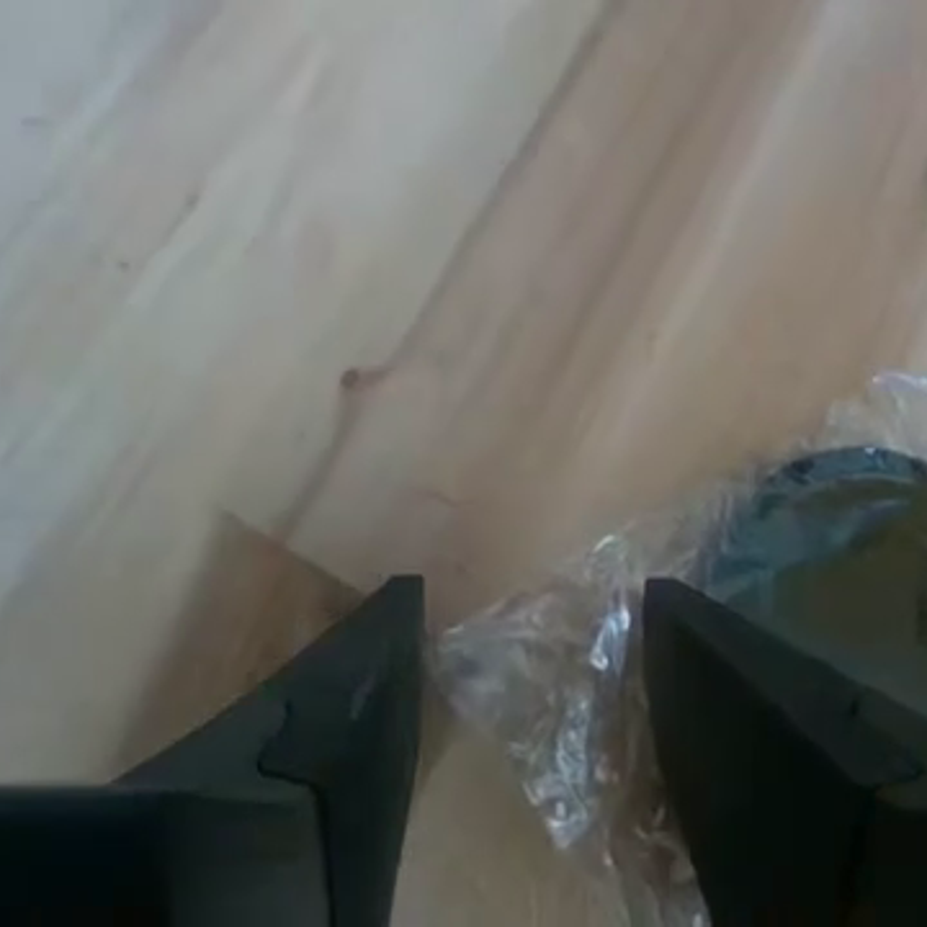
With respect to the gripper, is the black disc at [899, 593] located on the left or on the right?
Right

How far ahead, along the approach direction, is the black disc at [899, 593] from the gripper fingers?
9 millimetres

